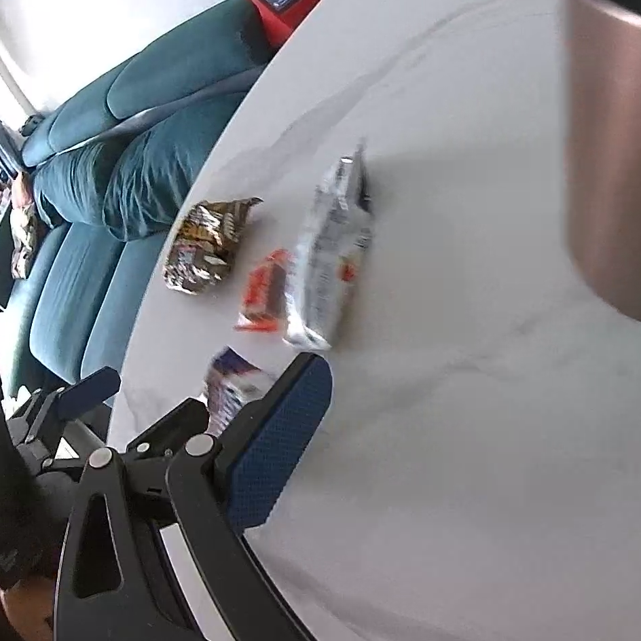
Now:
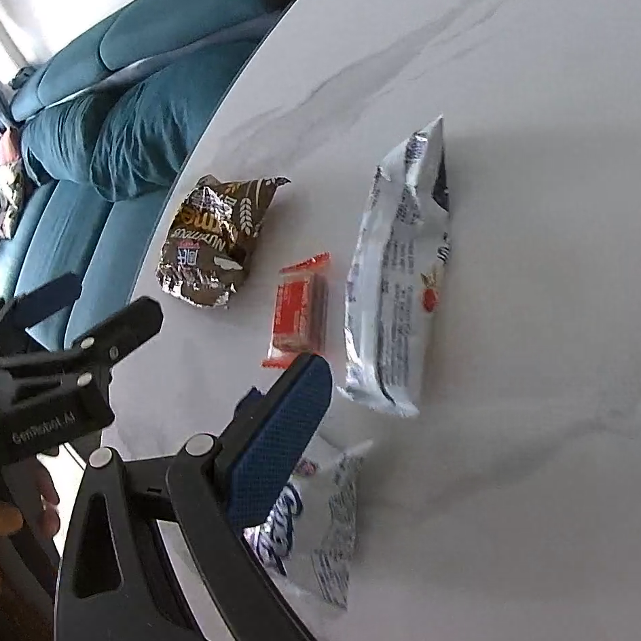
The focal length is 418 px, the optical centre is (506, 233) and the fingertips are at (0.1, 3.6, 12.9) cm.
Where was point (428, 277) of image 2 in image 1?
[346, 258]
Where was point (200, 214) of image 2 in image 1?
[196, 227]
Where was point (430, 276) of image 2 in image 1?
[348, 257]
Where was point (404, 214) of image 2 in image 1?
[335, 216]
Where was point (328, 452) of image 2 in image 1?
[263, 381]
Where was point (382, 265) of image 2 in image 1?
[313, 249]
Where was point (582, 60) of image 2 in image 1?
[490, 88]
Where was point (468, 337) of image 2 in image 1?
[379, 300]
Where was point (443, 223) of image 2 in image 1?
[365, 222]
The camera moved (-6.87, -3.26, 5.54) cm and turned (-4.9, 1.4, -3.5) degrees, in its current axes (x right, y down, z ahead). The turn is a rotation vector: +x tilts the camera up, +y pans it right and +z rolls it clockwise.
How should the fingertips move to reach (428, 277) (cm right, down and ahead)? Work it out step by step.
Match in image 1: (346, 258)
Lens distortion: too large to triangulate
Depth by eye ~ 18.9 cm
Right of the camera = (x - centre x) * depth / focal length = (428 - 506) * 18.9 / 418 = -3.5 cm
Down from the camera = (y - centre y) * depth / focal length = (277 - 233) * 18.9 / 418 = 2.0 cm
Offset = (right, down, depth) - fingertips = (-3.5, 2.0, 18.9) - (0.1, 3.6, 12.9) = (-3.6, -1.6, 6.0) cm
Would closing now pinch that exact spot? no
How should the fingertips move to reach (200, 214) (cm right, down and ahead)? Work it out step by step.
Match in image 1: (196, 227)
Lens distortion: too large to triangulate
Depth by eye ~ 20.6 cm
Right of the camera ~ -18.8 cm
Down from the camera ~ -1.2 cm
Offset = (right, down, depth) - fingertips = (-18.8, -1.2, 20.6) - (0.1, 3.6, 12.9) = (-18.9, -4.8, 7.7) cm
Would closing now pinch that exact spot? no
